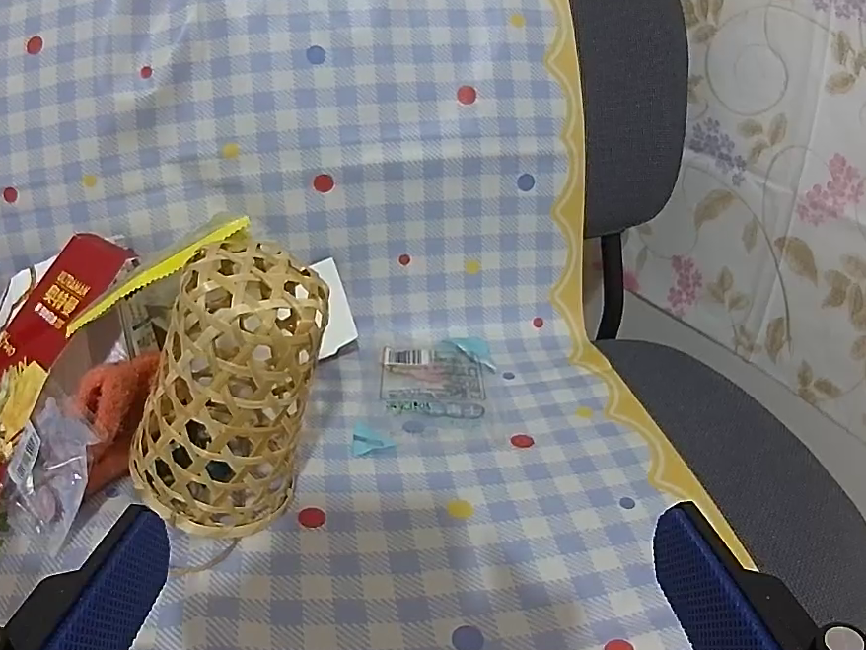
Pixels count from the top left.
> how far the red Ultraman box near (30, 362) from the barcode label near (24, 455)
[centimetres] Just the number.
5.9
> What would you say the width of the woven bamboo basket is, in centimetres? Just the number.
7.2
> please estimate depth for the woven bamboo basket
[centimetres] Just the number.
24.8
